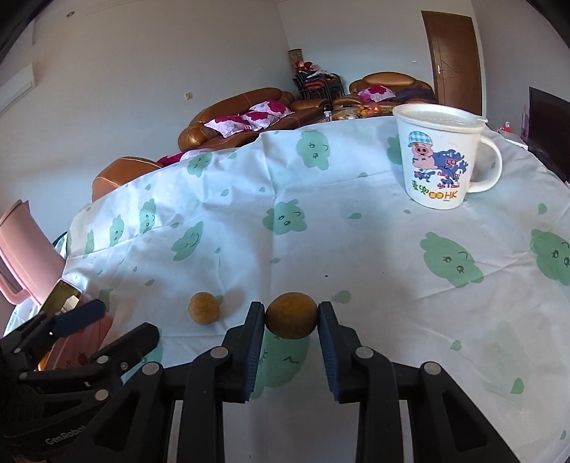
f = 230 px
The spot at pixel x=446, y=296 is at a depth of 128 millimeters.
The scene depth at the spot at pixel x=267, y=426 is 93 millimeters.
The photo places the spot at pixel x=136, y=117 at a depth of 1909 millimeters.
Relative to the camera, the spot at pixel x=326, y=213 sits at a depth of 236 millimeters.
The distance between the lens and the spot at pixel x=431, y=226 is 186 millimeters.
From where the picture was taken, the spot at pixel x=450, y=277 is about 139 millimeters away.
